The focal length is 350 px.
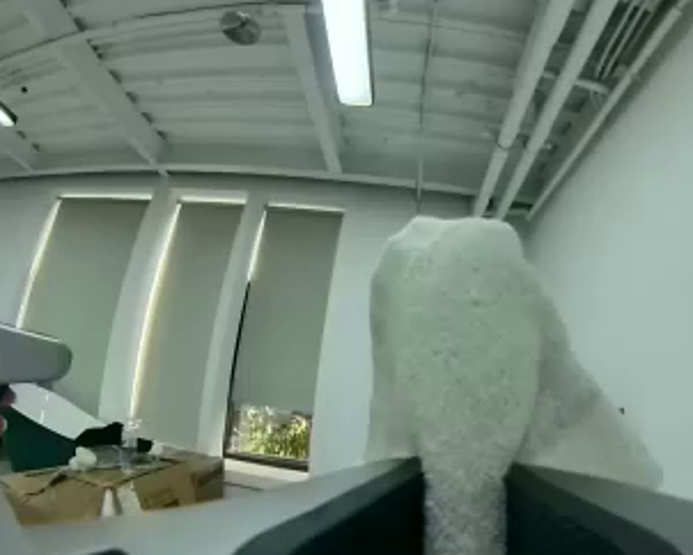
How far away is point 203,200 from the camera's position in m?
3.395

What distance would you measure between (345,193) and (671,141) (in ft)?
8.204

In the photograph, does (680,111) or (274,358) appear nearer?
(680,111)

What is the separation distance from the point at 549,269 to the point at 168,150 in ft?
11.424

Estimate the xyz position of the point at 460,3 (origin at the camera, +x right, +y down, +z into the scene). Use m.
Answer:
(0.485, -1.415, 1.425)

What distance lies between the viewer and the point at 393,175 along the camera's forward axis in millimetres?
2755

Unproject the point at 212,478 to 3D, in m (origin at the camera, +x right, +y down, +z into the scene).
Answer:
(-0.921, 1.259, 2.105)

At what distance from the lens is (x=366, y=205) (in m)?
2.990

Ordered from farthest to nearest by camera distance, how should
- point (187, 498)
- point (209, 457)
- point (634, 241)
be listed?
point (209, 457) → point (187, 498) → point (634, 241)

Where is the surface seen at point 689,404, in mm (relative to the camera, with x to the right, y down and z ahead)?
(1072, 437, 714)

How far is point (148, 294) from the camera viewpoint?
3.152 meters

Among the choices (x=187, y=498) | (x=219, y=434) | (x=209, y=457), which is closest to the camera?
(x=187, y=498)

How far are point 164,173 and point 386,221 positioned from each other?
2.220 metres

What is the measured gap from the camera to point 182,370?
9.601 feet

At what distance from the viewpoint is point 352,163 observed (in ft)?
9.311

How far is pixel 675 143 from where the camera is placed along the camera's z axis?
0.864 meters

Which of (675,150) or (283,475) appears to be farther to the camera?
(283,475)

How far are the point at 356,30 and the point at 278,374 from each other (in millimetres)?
2395

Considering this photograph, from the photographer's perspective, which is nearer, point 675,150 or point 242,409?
point 675,150

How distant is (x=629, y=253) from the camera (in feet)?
3.833

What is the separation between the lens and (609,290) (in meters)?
1.313

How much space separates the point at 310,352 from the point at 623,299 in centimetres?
223.5

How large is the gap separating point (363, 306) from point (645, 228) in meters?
2.026
